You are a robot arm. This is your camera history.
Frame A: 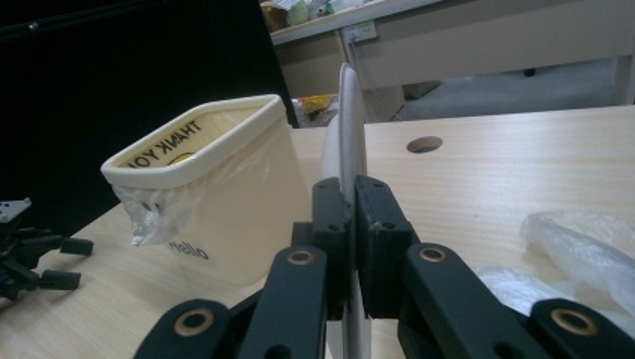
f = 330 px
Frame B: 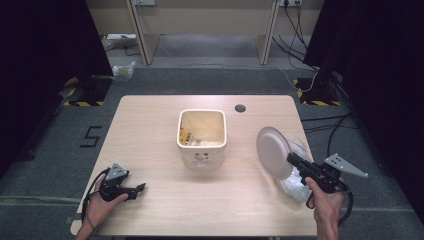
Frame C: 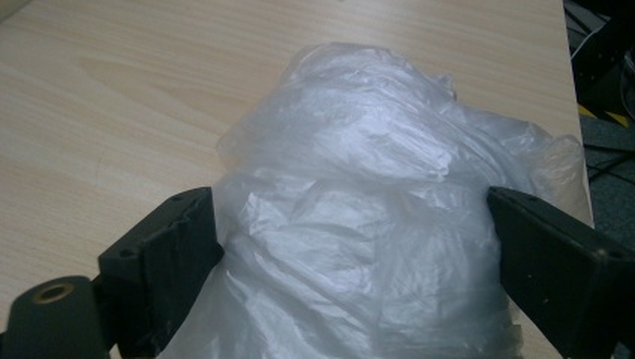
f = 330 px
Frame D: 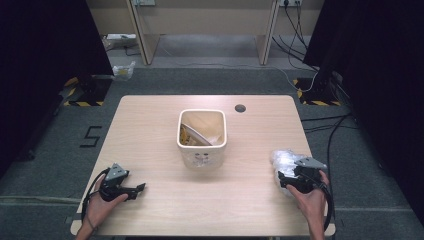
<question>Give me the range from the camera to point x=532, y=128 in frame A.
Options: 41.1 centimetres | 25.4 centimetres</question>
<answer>41.1 centimetres</answer>
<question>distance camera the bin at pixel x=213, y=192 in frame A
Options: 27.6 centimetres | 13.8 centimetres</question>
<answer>27.6 centimetres</answer>
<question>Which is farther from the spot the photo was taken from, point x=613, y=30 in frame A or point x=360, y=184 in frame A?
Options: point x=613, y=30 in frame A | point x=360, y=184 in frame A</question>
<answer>point x=613, y=30 in frame A</answer>
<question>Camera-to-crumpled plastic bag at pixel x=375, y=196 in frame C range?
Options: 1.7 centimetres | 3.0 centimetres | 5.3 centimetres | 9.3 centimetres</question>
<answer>9.3 centimetres</answer>
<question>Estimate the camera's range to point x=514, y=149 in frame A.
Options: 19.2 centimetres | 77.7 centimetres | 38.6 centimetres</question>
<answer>38.6 centimetres</answer>
